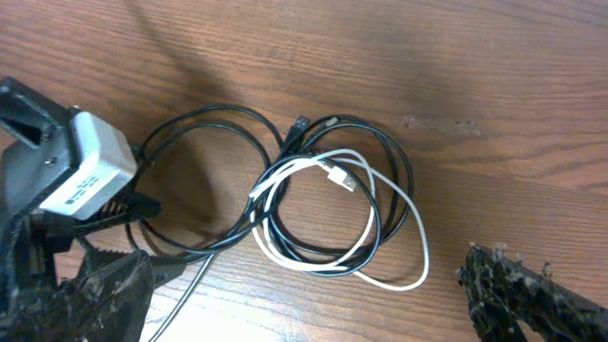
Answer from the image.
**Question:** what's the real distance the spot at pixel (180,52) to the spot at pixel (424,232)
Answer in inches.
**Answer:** Around 12.8 inches.

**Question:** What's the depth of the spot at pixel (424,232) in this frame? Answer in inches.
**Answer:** The spot at pixel (424,232) sits about 11.8 inches away.

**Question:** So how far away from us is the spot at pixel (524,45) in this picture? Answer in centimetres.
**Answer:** The camera is 35.3 centimetres from the spot at pixel (524,45).

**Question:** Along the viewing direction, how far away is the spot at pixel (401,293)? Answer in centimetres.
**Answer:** 28.8 centimetres, roughly.

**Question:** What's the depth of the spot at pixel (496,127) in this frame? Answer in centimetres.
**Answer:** Close to 32.9 centimetres.

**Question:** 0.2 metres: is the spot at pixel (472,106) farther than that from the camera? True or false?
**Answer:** True

